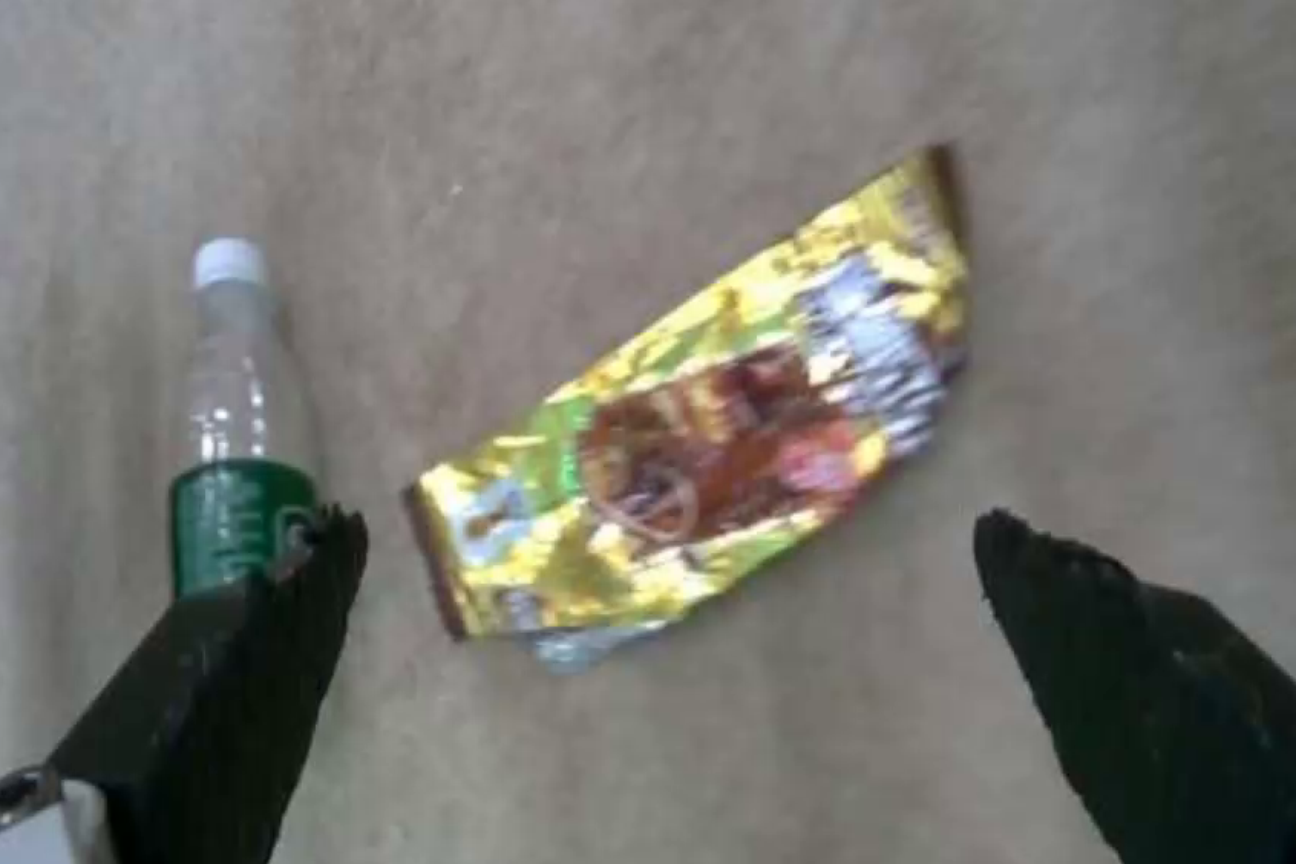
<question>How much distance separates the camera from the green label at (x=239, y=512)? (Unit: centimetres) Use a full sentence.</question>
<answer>The green label at (x=239, y=512) appears at a camera distance of 29 centimetres.</answer>
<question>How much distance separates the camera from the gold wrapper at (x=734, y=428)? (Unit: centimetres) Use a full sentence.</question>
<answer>The gold wrapper at (x=734, y=428) appears at a camera distance of 24 centimetres.</answer>
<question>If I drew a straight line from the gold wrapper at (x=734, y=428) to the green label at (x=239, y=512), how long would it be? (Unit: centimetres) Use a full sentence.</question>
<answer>From the gold wrapper at (x=734, y=428) to the green label at (x=239, y=512) it is 19 centimetres.</answer>
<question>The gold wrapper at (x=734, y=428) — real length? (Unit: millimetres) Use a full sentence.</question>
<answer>At full length, the gold wrapper at (x=734, y=428) measures close to 199 millimetres.</answer>
